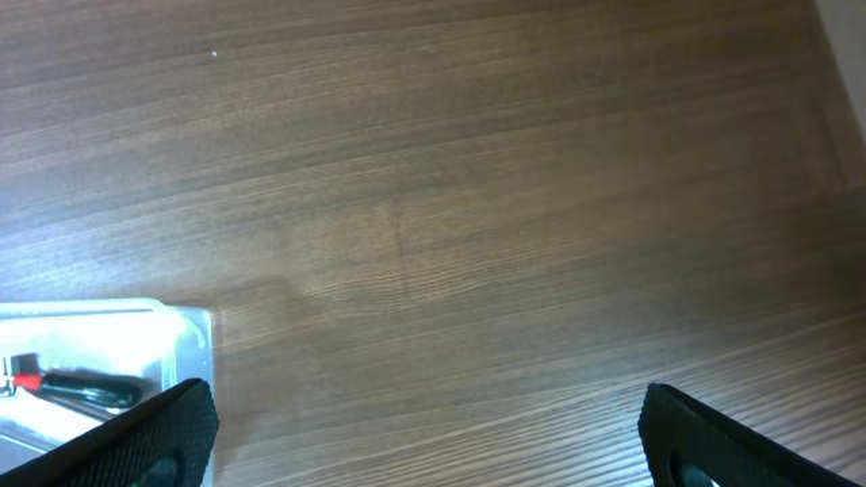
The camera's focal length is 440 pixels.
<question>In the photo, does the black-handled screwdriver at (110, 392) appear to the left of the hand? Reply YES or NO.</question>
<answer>YES</answer>
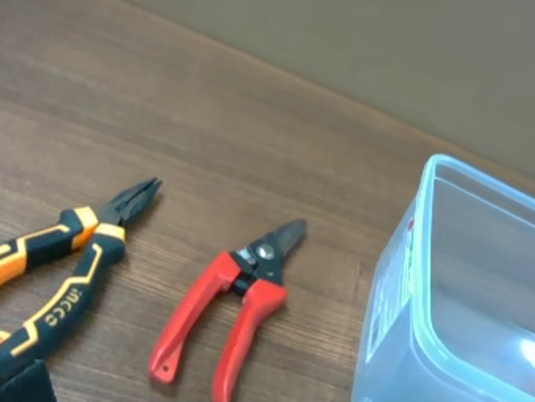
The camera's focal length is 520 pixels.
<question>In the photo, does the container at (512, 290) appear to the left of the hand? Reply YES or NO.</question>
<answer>NO</answer>
